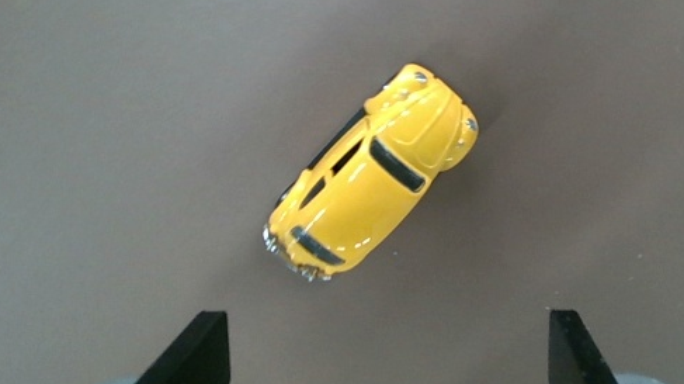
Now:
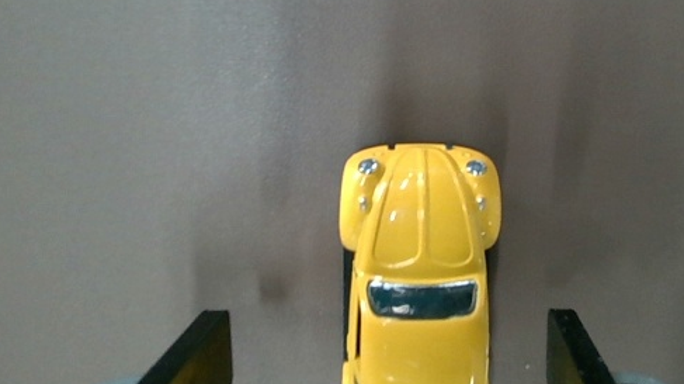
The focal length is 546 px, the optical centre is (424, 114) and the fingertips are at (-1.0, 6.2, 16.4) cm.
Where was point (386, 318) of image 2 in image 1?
[370, 161]
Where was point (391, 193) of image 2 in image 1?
[421, 102]
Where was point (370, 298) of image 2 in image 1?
[369, 145]
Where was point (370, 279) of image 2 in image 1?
[375, 135]
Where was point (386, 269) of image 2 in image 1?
[389, 138]
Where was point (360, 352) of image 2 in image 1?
[338, 168]
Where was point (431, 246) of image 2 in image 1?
[419, 145]
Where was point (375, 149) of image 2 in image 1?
[428, 72]
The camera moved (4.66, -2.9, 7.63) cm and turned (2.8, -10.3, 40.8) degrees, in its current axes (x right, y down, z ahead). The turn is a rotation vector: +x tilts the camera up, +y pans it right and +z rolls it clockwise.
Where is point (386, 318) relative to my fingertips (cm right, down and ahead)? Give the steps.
Same point in image 1: (370, 161)
Lens distortion: small
Without the rotation = (370, 161) rotated by (-2.8, 10.3, -40.8) degrees = (514, 176)
Disparity in y = 176 - 318 = -142 px
Pixels from centre = 176 - 114 = 62 px
Depth = (focal length × move down - pixels from centre × move ahead) / disparity = (546 × (-2.9) - 62 × 7.63) / (-142) = (-1583.4 - 473.06) / (-142) = -2056.46 / (-142) = 14.5 cm
Right of the camera = (x - centre x) × depth / focal length = (386 - 424) × 14.5 / 546 = -1.0 cm
Down from the camera = (y - centre y) × depth / focal length = (318 - 114) × 14.5 / 546 = 5.4 cm
From the fingertips = (right, down, depth) - fingertips = (-1.0, 5.4, 14.5) - (-1.0, 6.2, 16.4) = (0.0, -0.8, -1.9) cm
Between the fingers? yes
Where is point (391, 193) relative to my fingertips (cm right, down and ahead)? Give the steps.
Same point in image 1: (421, 102)
Lens distortion: small
Without the rotation = (421, 102) rotated by (-2.8, 10.3, -40.8) degrees = (514, 98)
Disparity in x = 514 - 391 = 123 px
Pixels from centre = 514 - 424 = 90 px
Depth = (focal length × move right - pixels from centre × move ahead) / disparity = (546 × 4.66 - 90 × 7.63) / 123 = (2544.36 - 686.7) / 123 = 1857.66 / 123 = 15.1 cm
Right of the camera = (x - centre x) × depth / focal length = (391 - 424) × 15.1 / 546 = -0.9 cm
Down from the camera = (y - centre y) × depth / focal length = (193 - 114) × 15.1 / 546 = 2.2 cm
From the fingertips = (right, down, depth) - fingertips = (-0.9, 2.2, 15.1) - (-1.0, 6.2, 16.4) = (0.1, -4.0, -1.3) cm
Between the fingers? no
